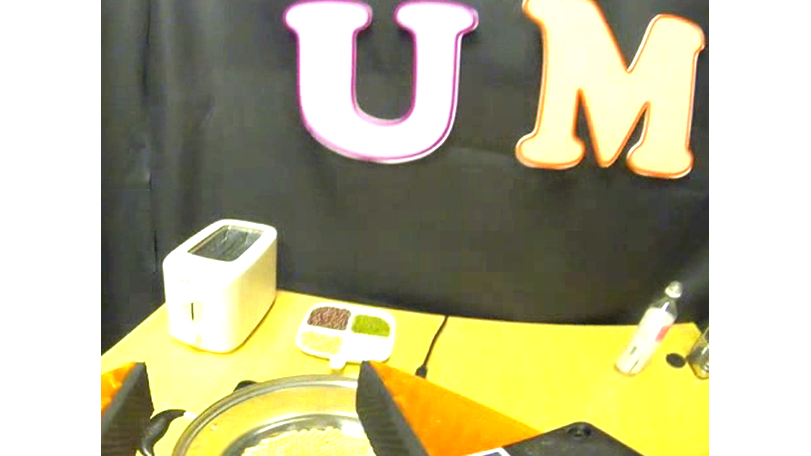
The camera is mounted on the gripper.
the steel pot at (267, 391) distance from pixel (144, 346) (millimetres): 319
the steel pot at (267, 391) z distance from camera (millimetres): 366
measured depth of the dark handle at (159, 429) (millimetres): 392
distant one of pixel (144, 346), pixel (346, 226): pixel (346, 226)
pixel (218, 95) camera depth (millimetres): 725
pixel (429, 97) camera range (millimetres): 672
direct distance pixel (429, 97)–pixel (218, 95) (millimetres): 421
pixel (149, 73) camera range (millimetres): 705
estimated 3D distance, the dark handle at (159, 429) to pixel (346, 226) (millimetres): 521
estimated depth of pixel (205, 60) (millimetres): 700
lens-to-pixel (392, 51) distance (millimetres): 653
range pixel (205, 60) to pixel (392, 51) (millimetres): 386
